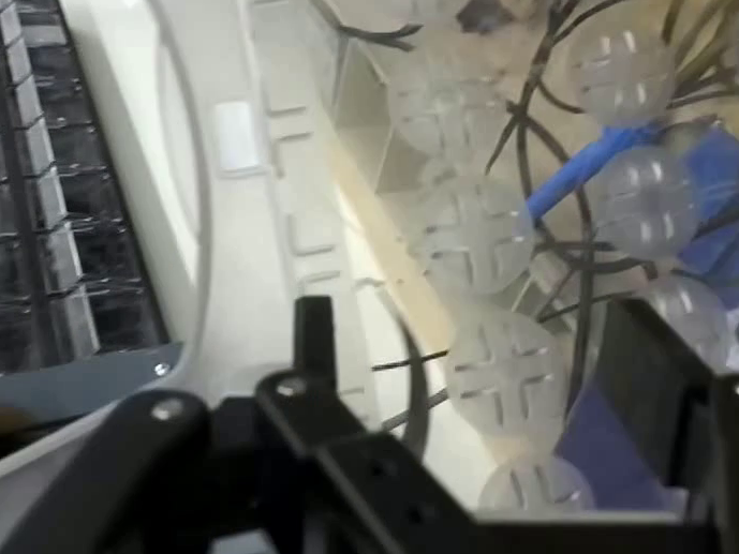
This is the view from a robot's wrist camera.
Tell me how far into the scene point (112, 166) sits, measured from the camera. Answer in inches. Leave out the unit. 25.8
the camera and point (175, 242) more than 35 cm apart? Yes.
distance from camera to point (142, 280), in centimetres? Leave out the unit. 57.6
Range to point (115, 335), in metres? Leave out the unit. 0.528
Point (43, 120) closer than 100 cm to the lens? Yes.
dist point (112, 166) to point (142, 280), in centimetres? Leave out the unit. 13.4
